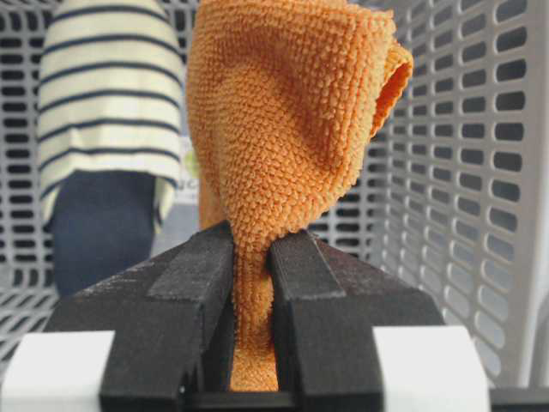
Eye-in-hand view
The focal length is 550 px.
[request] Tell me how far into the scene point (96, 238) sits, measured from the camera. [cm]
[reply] I'd estimate 39.2cm.
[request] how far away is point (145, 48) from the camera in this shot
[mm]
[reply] 358mm or so.
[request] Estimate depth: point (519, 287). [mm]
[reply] I'd estimate 289mm.
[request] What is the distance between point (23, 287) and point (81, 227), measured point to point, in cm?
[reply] 13.7cm
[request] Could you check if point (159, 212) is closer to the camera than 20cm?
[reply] no
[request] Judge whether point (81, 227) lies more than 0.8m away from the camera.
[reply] no
